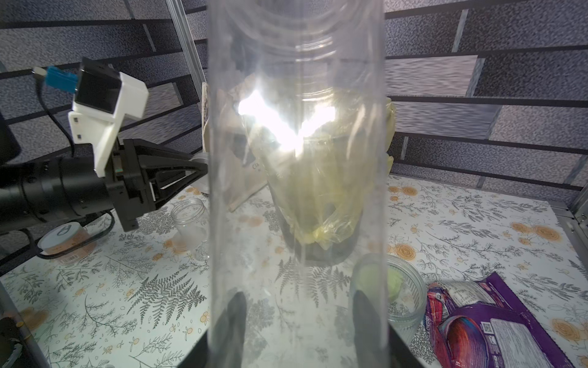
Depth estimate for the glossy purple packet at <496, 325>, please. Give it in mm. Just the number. 280
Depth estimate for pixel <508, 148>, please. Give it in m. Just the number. 0.518
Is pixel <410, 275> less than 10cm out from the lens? No
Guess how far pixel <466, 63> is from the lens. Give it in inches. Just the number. 18.8
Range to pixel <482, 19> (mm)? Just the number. 433
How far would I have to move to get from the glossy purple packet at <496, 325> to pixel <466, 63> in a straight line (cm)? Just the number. 50.0
